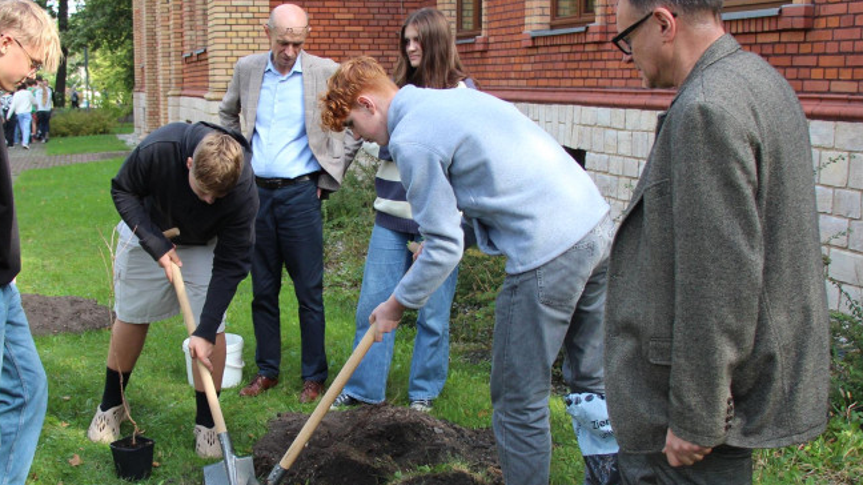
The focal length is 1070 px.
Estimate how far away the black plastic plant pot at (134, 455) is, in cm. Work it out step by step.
Edges: (132, 435), (131, 481)
Real size ≈ 21.6 cm
Size in the image = sqrt((132 - 131)^2 + (481 - 435)^2) = 46 px
Depth = focal length * real size / size in the image = 1070 * 21.6 / 46 = 502.4 cm
